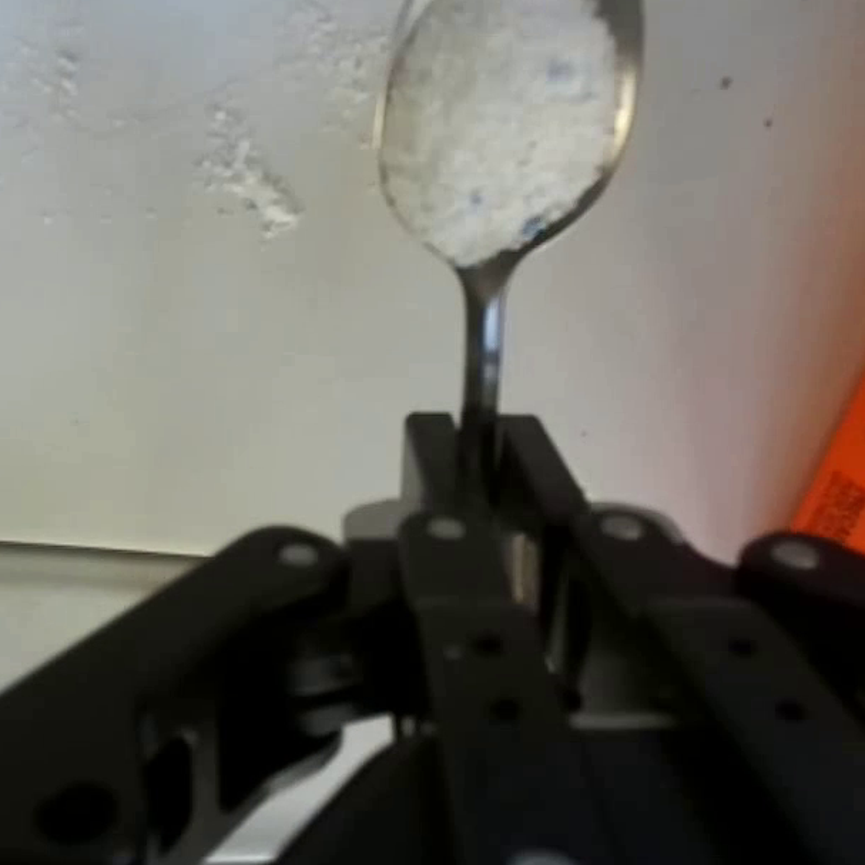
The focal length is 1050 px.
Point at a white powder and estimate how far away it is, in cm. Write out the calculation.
Position in the image: (496, 136)
Edge pixels: (411, 36), (591, 182)
Apparent size = √((591 − 411)² + (182 − 36)²) = 232 px
Physical size ≈ 3.6 cm
Depth = focal length × physical size ÷ apparent size = 1050 × 3.6 ÷ 232 = 16.3 cm
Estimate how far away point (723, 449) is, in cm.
25.5
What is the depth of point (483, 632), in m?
0.100
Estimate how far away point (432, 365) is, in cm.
22.9
